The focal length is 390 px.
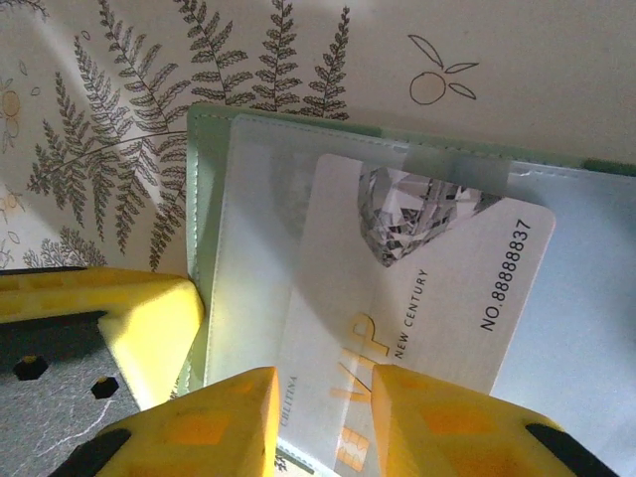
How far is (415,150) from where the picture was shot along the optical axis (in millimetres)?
89

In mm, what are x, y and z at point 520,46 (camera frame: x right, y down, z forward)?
(44, -42, 85)

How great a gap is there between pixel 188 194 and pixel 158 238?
0.079ft

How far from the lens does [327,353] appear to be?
10.5 cm

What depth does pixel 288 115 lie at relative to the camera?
0.356 ft

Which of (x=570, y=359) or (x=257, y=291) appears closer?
(x=570, y=359)

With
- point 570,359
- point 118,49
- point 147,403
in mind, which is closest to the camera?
point 570,359

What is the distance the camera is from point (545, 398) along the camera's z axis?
8.3cm

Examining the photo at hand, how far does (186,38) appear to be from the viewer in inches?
4.86

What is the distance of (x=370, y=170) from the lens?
0.307 ft

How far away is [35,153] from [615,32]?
204 mm

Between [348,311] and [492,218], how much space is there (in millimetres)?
42

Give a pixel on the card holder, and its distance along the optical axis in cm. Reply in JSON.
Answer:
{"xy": [204, 199], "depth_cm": 12.5}

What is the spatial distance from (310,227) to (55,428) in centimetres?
7.8

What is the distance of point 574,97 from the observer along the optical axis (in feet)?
0.268

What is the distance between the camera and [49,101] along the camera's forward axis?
0.158 metres

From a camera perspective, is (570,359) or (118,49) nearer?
(570,359)

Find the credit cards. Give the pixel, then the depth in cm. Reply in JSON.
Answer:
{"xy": [437, 288], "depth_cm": 8.7}

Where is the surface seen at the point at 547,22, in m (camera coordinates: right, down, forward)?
(0.048, -0.046, 0.082)
